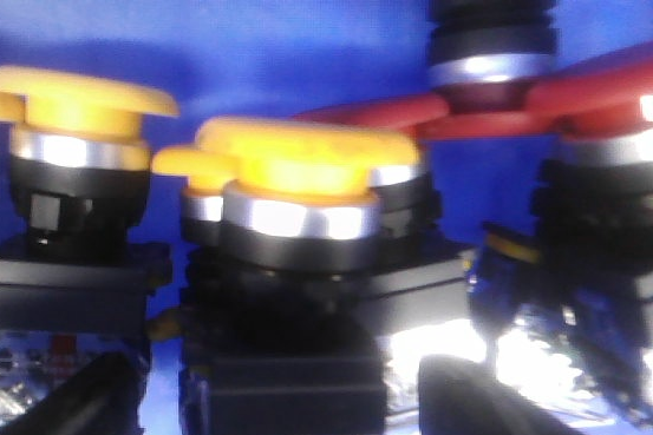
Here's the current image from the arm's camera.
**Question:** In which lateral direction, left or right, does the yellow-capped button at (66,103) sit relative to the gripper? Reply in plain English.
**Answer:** I'm going with left.

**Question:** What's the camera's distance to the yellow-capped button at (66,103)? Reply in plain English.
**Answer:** 10.5 cm from the camera.

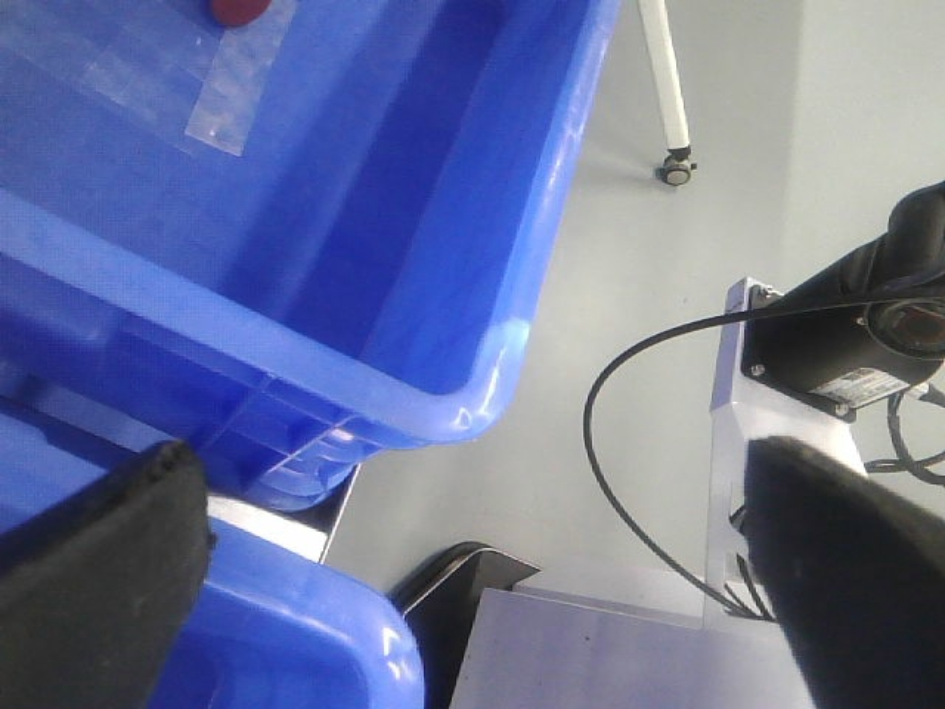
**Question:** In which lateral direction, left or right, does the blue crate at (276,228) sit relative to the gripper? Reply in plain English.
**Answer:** I'm going with left.

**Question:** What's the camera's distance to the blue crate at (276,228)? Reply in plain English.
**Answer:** 37.3 cm from the camera.

